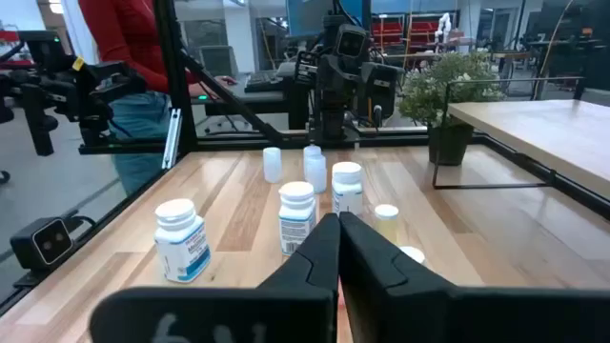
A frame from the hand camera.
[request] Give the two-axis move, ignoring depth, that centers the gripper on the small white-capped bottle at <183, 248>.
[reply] 14.5 cm to the left, then 13.6 cm down
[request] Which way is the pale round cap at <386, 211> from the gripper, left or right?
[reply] Right
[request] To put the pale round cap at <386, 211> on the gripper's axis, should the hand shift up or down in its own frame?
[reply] Down
